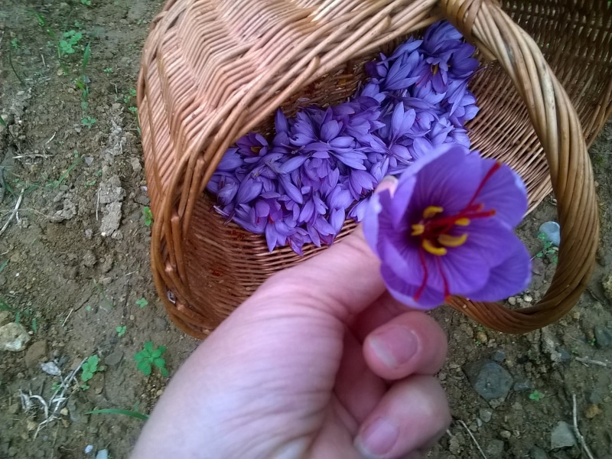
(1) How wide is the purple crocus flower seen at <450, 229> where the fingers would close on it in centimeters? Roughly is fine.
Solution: approx. 6 cm
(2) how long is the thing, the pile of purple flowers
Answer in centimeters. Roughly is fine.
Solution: approx. 22 cm
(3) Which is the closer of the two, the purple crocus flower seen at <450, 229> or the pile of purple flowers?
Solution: the purple crocus flower
